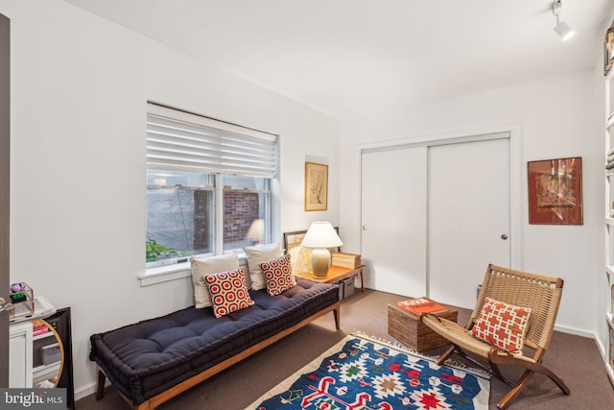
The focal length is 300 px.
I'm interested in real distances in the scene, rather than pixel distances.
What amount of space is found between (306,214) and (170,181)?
1.83 m

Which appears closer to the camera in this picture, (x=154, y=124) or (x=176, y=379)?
(x=176, y=379)

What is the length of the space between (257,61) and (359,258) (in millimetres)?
2739

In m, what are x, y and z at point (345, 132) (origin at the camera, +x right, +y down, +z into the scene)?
(0.59, -1.11, 4.62)

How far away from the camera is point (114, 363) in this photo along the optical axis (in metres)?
1.69

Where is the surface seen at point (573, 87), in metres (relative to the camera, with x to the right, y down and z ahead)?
(2.61, -1.15, 2.98)

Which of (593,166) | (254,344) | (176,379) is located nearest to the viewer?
(176,379)

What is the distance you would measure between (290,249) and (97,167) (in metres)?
2.16

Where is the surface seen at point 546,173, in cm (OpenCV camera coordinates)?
(243, -32, 309)

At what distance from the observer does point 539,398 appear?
197 cm

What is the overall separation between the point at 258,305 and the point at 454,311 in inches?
67.7

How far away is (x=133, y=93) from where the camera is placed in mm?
2270

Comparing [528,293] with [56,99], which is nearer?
[56,99]

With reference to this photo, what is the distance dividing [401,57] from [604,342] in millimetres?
2916

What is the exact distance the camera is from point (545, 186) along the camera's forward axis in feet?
10.2

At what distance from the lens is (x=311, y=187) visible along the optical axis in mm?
4059

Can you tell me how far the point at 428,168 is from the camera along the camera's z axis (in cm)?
393

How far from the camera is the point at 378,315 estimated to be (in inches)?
134

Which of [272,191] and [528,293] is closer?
[528,293]

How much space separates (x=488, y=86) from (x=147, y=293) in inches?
155

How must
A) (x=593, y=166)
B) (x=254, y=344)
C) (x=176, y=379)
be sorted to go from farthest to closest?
(x=593, y=166), (x=254, y=344), (x=176, y=379)

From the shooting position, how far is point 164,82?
2.47m

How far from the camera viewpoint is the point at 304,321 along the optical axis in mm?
2645
